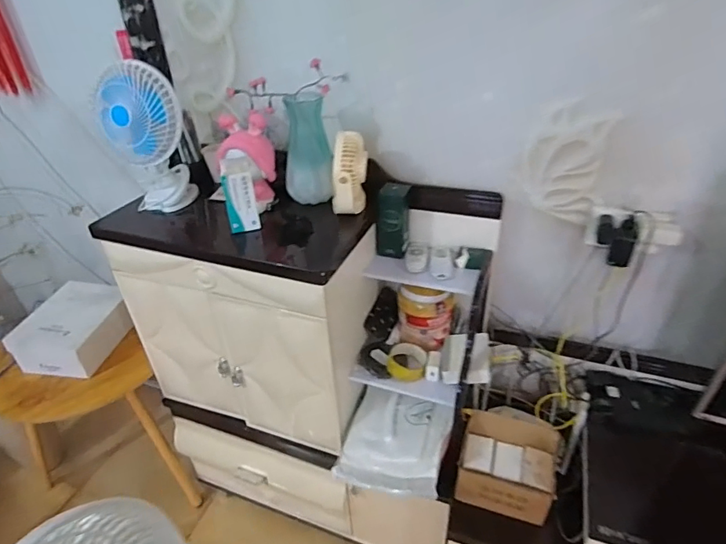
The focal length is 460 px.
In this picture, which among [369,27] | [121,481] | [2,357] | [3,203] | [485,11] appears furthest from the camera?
[121,481]

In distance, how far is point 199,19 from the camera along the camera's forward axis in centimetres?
111.3

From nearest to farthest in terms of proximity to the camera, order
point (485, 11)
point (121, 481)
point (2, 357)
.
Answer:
point (485, 11) → point (2, 357) → point (121, 481)

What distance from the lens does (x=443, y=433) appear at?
101.9 cm

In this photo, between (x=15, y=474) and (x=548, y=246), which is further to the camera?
(x=15, y=474)

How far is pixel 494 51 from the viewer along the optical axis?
37.82 inches

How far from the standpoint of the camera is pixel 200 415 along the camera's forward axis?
1.285 meters

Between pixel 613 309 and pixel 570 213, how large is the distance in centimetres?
23.4

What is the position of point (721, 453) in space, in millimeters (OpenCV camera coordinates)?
(774, 394, 1011)

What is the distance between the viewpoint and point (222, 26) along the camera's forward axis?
1.103 metres

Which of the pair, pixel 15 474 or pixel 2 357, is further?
pixel 15 474

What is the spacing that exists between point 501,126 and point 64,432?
1681 mm

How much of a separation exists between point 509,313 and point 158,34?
1.134m

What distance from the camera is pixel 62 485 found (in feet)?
4.974

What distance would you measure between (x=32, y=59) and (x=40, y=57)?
64 mm

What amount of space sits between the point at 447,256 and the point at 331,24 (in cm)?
58.3

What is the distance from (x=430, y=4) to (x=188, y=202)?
69.9cm

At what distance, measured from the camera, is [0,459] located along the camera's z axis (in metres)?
1.441

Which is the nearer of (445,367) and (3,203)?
(445,367)

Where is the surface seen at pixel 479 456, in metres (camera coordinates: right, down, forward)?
(0.257, 0.409, 1.013)

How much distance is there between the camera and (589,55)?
2.932 feet

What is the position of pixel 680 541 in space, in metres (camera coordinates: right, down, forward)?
(0.744, 0.633, 1.089)

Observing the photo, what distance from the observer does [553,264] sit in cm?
108.0
